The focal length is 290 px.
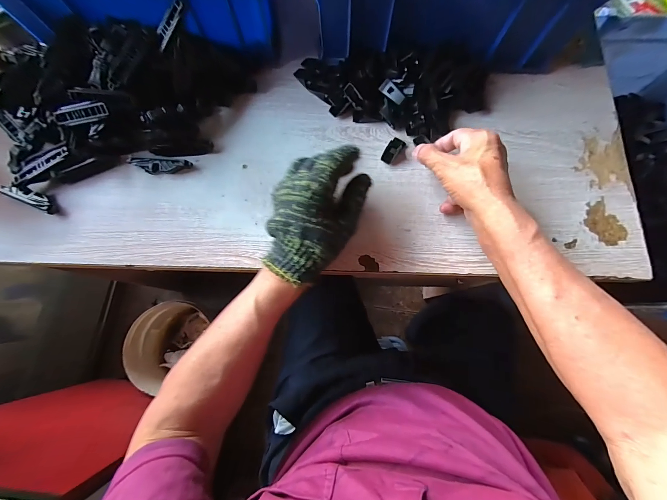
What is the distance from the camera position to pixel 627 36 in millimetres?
530

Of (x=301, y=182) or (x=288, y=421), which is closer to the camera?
(x=301, y=182)

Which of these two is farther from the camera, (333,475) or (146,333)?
(146,333)

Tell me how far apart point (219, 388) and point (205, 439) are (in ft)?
0.156

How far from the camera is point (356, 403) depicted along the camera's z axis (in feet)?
1.138

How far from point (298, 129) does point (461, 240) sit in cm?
26.6

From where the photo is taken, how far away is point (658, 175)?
514mm

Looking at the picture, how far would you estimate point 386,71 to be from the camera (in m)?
0.394

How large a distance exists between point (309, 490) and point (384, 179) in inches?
13.49

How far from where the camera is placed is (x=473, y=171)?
0.987ft

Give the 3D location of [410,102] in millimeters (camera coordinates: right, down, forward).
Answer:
(105, -199, 398)

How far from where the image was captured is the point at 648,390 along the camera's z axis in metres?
0.212

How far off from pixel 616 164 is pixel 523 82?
0.168 metres

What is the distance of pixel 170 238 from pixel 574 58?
645mm

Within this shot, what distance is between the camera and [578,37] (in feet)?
1.433

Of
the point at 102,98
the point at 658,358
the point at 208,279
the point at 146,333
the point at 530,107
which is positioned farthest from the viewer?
the point at 208,279

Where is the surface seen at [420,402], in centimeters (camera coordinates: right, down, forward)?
(9.7, 17.0, 32.8)

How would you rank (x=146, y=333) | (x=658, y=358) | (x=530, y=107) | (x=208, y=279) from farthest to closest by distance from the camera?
(x=208, y=279), (x=146, y=333), (x=530, y=107), (x=658, y=358)

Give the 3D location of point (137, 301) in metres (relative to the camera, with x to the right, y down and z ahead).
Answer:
(-0.701, 0.183, 1.053)

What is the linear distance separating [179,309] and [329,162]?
0.929 meters

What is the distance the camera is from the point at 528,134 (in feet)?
1.324

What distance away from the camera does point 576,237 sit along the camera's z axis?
370mm

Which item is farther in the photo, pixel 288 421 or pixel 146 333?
pixel 146 333
